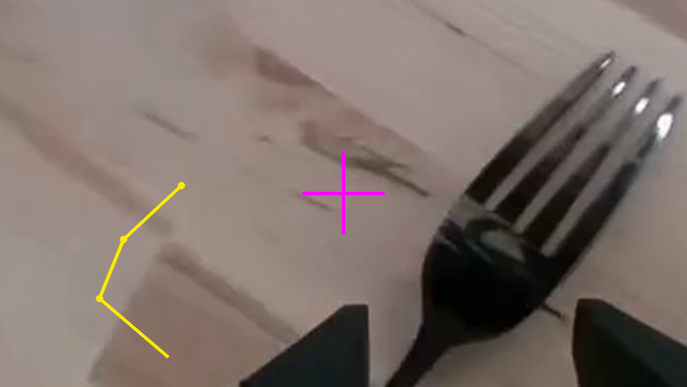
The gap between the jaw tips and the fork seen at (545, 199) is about 36 mm.
